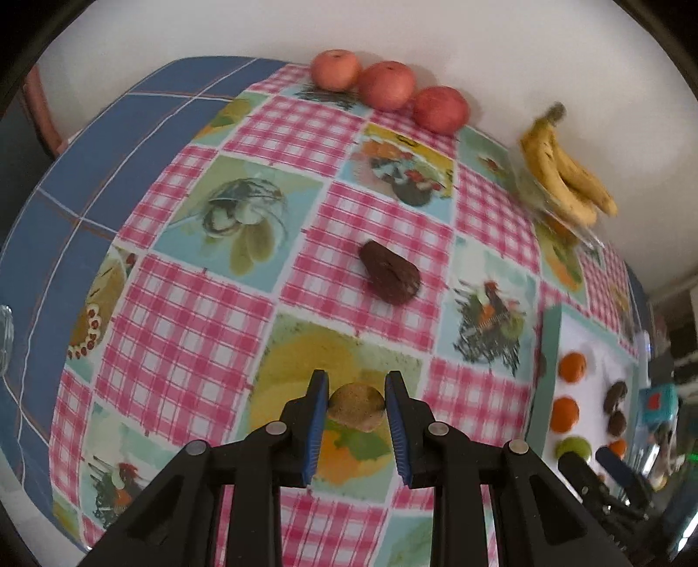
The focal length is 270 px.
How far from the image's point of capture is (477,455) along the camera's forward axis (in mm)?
65

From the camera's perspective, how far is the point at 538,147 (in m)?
0.216

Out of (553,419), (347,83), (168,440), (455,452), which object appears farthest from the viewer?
(347,83)

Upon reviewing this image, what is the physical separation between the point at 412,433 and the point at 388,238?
0.176 metres

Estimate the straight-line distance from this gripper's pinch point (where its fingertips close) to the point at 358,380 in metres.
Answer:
0.053

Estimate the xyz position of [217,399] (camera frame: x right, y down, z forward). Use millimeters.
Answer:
(-90, 62, 154)

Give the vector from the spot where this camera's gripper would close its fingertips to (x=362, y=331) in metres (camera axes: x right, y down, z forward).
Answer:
(0.007, -0.017, 0.062)

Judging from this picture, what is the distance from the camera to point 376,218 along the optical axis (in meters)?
0.223

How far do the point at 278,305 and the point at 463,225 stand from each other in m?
0.191

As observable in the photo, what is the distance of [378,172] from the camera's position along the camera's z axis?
0.782 feet

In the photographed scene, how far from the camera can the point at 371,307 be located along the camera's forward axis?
7.85 inches

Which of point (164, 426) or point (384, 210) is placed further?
point (384, 210)

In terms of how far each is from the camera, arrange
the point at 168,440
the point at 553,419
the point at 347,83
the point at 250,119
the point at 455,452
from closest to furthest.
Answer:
the point at 455,452 → the point at 168,440 → the point at 553,419 → the point at 250,119 → the point at 347,83

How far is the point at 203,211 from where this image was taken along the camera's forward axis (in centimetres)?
19.0

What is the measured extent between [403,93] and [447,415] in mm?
359

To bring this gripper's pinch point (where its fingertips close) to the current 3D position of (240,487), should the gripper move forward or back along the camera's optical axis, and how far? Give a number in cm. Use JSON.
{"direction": "back", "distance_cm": 8.2}

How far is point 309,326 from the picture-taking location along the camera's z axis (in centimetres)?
18.4

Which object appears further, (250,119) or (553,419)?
(250,119)

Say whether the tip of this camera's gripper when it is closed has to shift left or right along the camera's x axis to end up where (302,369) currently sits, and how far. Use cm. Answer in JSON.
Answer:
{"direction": "left", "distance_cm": 3.4}

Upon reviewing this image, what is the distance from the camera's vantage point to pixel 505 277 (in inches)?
9.44

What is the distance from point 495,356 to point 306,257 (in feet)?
0.598

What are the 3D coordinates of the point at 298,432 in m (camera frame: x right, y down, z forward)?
(-0.016, 0.038, 0.073)

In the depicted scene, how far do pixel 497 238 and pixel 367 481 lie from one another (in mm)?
258

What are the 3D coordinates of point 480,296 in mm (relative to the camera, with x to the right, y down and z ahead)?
(117, -9, 227)

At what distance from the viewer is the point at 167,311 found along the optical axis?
6.35 inches

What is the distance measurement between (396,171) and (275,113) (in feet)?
0.513

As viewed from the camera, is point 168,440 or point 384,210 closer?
point 168,440
